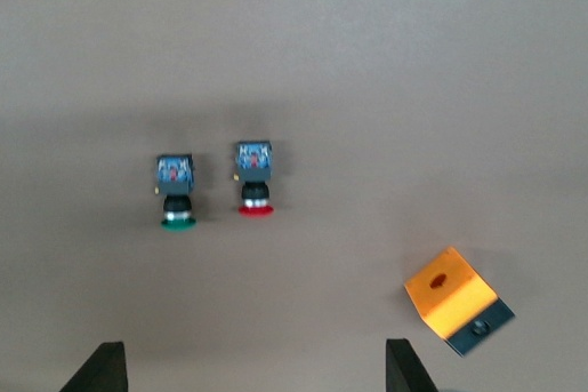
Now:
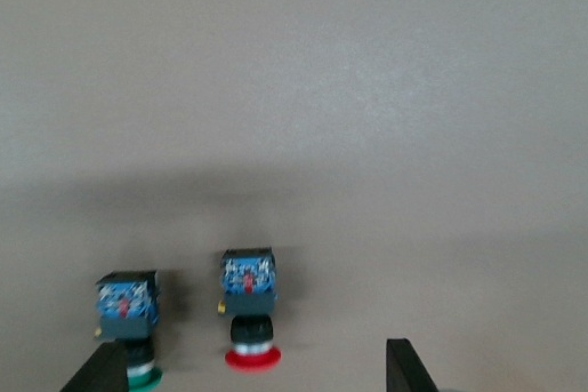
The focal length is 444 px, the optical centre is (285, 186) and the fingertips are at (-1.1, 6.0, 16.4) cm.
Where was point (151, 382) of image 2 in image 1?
[189, 223]
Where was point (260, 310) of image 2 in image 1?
[261, 179]
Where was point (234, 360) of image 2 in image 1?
[243, 209]
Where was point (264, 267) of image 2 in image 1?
[264, 151]
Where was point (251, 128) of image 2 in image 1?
[258, 58]
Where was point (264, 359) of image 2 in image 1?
[262, 210]
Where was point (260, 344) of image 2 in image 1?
[261, 200]
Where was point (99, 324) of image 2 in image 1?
[158, 185]
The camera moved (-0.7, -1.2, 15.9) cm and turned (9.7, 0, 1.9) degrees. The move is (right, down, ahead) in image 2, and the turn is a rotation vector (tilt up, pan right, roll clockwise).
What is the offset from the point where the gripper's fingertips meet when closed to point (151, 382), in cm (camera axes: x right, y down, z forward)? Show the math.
Match in image 1: (189, 223)
Lens distortion: small
With the camera's turn undone = (189, 223) rotated by (-9.7, 0, -1.9) degrees = (189, 304)
Shift in y = 304 - 382 = -78 px
Pixels from centre = 304 - 186 = 118 px
Depth = (focal length * move down - pixels from centre * move ahead) / shift = (444 * (-1.2) - 118 * 15.9) / (-78) = (-532.8 - 1876.2) / (-78) = -2409 / (-78) = 30.9 cm
Right of the camera: about -9.5 cm
Down from the camera: about 13.7 cm
Offset = (right, down, depth) - fingertips = (-9.5, 13.7, 30.9) - (-1.1, 6.0, 16.4) = (-8.4, 7.7, 14.5) cm
Between the fingers? no
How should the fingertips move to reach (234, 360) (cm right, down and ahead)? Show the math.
Match in image 1: (243, 209)
Lens distortion: small
With the camera's turn undone = (243, 209) rotated by (-9.7, 0, -1.9) degrees = (244, 287)
Shift in y = 287 - 360 = -73 px
Pixels from centre = 287 - 186 = 101 px
Depth = (focal length * move down - pixels from centre * move ahead) / shift = (444 * (-1.2) - 101 * 15.9) / (-73) = (-532.8 - 1605.9) / (-73) = -2138.7 / (-73) = 29.3 cm
Right of the camera = (x - centre x) * depth / focal length = (234 - 285) * 29.3 / 444 = -3.4 cm
Down from the camera = (y - centre y) * depth / focal length = (360 - 186) * 29.3 / 444 = 11.5 cm
Offset = (right, down, depth) - fingertips = (-3.4, 11.5, 29.3) - (-1.1, 6.0, 16.4) = (-2.3, 5.5, 12.9) cm
Between the fingers? no
